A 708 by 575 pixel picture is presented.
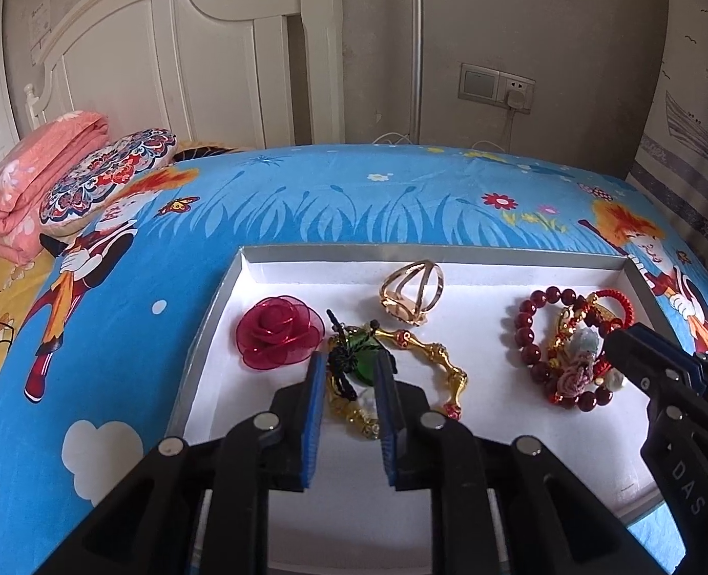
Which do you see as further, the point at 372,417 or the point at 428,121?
the point at 428,121

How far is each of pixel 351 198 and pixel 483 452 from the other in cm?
25.3

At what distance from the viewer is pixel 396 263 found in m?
0.189

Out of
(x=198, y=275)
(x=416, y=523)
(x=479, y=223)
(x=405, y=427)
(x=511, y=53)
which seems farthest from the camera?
(x=511, y=53)

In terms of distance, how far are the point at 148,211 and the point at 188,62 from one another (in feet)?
2.030

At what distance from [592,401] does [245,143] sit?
85.1 cm

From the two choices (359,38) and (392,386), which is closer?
(392,386)

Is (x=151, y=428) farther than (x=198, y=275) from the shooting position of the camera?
No

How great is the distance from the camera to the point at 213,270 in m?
0.219

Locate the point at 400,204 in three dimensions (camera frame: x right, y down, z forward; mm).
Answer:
(43, -76, 279)

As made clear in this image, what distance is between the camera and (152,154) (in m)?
0.496

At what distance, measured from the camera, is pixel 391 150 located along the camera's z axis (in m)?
0.363

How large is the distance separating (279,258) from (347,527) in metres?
0.153

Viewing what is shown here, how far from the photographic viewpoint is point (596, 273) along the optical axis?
0.188 m

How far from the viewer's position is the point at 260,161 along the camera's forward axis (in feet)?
1.093

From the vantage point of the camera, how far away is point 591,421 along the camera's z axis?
128 millimetres

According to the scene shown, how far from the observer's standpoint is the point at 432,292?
185mm

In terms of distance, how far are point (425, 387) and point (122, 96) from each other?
112.0 cm

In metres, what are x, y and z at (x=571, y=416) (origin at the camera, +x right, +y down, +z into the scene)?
(0.119, 0.071, 0.132)

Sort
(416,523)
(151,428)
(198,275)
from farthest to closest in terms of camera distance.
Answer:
1. (198,275)
2. (151,428)
3. (416,523)

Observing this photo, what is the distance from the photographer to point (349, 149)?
36.3 cm

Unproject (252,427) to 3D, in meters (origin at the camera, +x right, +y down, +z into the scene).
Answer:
(-0.025, 0.035, 0.070)

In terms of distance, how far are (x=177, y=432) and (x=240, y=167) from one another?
0.300 m
